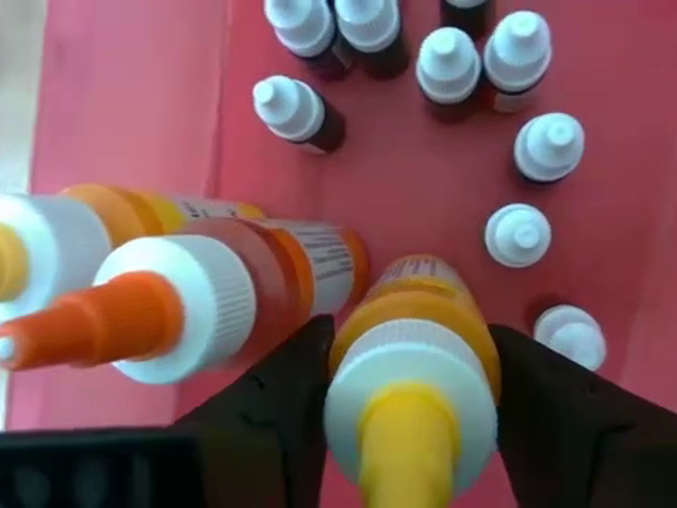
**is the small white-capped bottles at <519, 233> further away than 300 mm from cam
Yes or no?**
No

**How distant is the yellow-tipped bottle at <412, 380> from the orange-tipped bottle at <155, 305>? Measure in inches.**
roughly 1.7 in

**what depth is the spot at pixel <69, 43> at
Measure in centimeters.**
Its depth is about 21.2 cm.

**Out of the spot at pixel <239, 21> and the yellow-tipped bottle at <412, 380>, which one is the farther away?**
The spot at pixel <239, 21>, by depth.

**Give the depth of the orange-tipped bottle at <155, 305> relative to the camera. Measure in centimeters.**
The depth is 7.9 cm.

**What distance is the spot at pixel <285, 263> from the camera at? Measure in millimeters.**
I'd say 109 mm.

